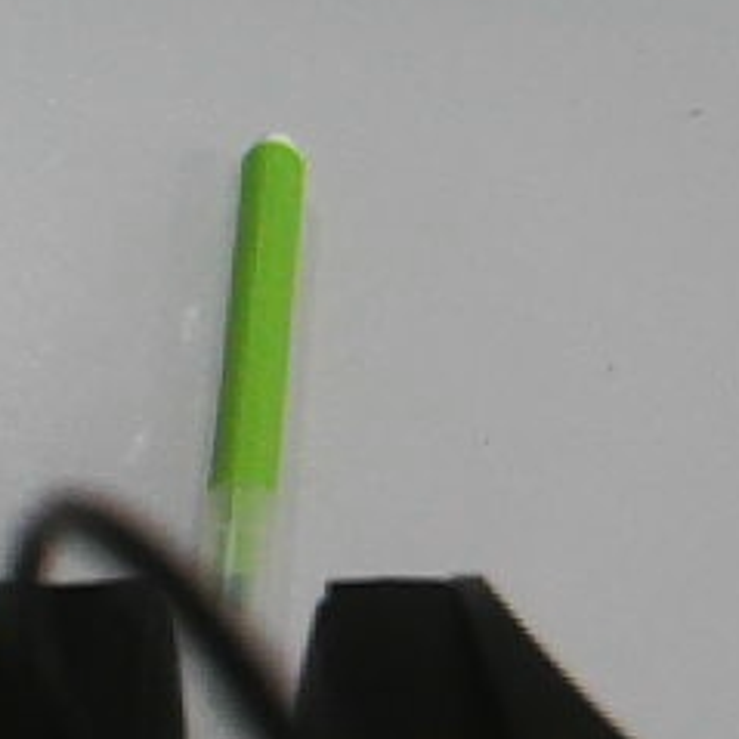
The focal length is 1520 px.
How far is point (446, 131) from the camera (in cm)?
40.0
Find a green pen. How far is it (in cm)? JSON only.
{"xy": [248, 459], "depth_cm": 34.0}
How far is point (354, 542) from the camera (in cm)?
34.0
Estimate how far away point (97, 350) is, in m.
0.364
